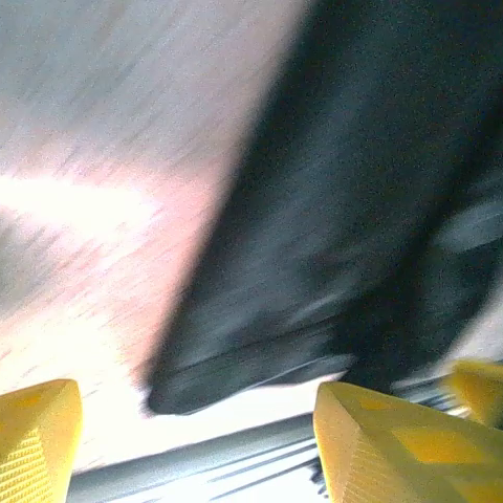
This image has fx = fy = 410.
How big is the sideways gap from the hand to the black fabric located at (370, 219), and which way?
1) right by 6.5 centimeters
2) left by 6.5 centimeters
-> 1
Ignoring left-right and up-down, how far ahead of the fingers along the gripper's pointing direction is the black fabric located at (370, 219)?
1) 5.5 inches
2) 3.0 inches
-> 2
